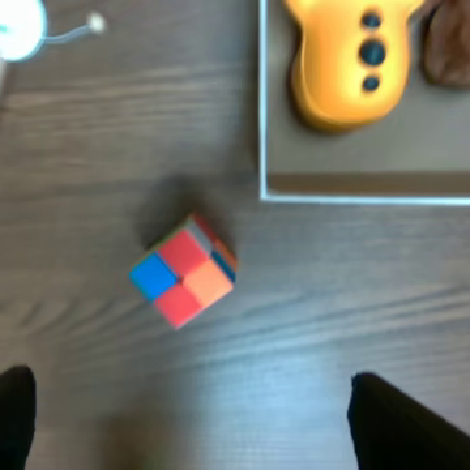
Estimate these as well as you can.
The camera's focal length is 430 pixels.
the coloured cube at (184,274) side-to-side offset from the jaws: 0.7 centimeters to the left
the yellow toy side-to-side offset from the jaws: 7.8 centimeters to the right
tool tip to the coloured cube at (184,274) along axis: 16.0 centimeters
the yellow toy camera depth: 20.9 centimeters
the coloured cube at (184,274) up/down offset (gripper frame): 6.8 centimeters down
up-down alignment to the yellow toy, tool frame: 5.9 centimeters up
